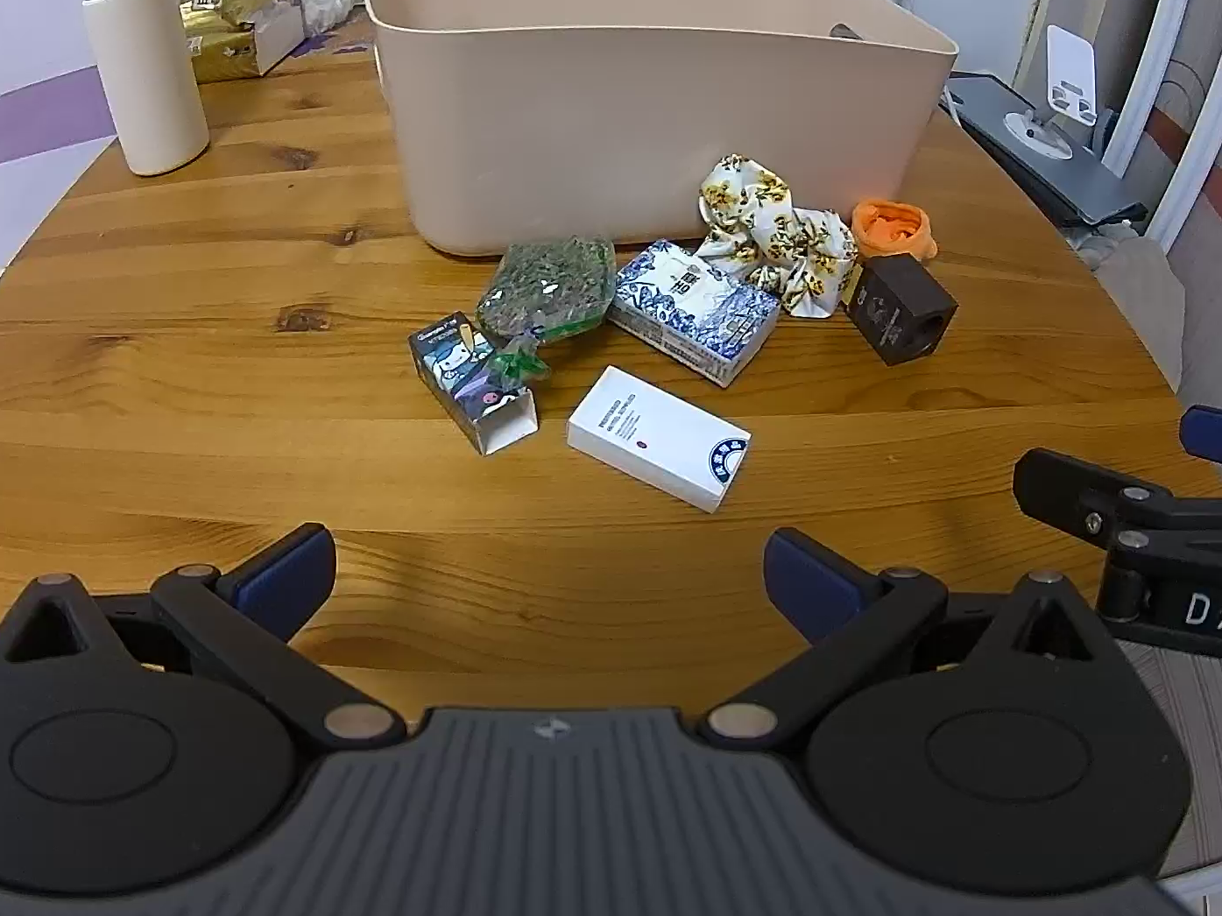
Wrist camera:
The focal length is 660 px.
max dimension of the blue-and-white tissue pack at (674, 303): 7 centimeters.
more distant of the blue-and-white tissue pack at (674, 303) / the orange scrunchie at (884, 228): The orange scrunchie.
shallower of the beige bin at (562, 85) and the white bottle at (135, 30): The beige bin.
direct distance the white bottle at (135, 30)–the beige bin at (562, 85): 29 centimeters.
